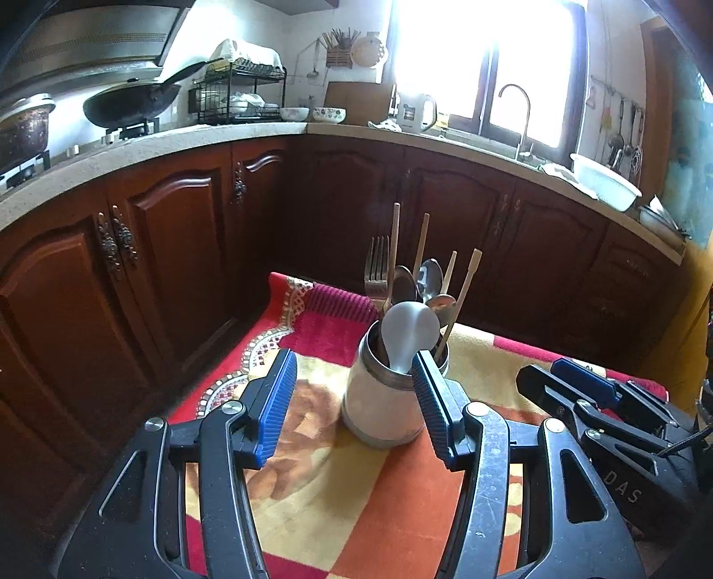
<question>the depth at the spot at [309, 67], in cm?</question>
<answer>124 centimetres.</answer>
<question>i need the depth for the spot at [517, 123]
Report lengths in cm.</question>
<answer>Around 108 centimetres.</answer>
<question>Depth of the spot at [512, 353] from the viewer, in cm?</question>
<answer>The depth is 36 centimetres.</answer>
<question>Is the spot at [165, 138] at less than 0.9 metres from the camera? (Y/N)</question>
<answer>Y</answer>
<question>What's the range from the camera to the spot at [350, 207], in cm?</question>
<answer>Estimated at 106 centimetres.</answer>
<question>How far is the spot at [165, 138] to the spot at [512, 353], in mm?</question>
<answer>About 792 millimetres, straight-line.</answer>
